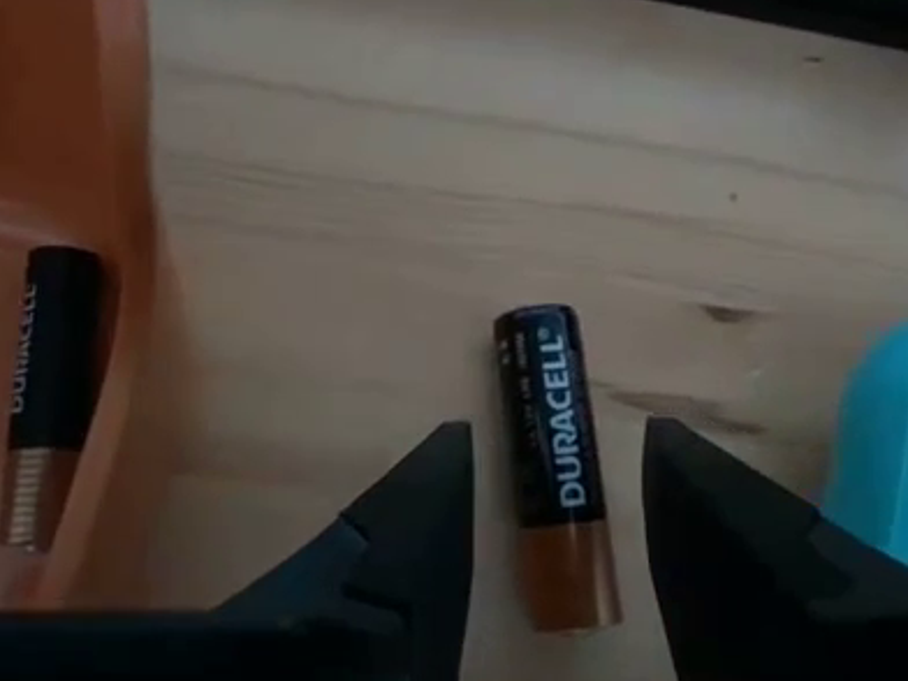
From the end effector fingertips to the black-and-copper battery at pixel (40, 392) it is 0.07 m.
